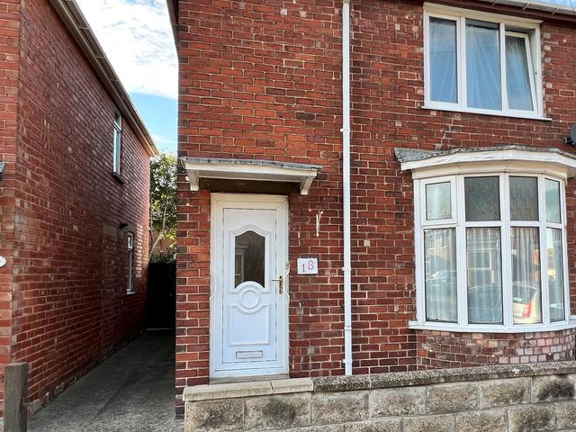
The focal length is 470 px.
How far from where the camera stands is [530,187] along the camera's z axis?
5426 mm

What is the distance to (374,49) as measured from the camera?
19.7ft

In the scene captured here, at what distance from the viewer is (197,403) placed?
3278 mm

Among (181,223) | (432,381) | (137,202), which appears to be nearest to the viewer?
(432,381)

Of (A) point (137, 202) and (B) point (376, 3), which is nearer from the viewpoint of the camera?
(B) point (376, 3)

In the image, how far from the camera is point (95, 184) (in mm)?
8456

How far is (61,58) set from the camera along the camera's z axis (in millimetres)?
6665

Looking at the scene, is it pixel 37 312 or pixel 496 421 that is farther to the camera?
pixel 37 312

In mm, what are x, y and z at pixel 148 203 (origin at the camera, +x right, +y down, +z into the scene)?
(-4004, -349, 14099)

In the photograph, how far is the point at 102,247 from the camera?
8.80 metres

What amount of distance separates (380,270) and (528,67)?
12.3 ft

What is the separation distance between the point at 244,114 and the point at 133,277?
7.07 meters

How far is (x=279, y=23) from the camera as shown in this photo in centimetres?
580

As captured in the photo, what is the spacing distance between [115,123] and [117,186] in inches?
50.7

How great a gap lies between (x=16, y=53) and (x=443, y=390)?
17.8ft

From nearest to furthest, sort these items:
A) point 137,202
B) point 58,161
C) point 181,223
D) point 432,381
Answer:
point 432,381 < point 181,223 < point 58,161 < point 137,202

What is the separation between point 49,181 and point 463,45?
5745 millimetres

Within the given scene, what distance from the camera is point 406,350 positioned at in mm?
5686

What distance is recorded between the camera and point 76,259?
23.8 ft

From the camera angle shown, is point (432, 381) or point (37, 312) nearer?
point (432, 381)

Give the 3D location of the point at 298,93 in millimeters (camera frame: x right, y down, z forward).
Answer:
(140, -1501, 5779)

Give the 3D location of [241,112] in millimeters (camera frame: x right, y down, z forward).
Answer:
(-531, -1213, 5621)

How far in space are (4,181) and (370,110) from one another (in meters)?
4.19
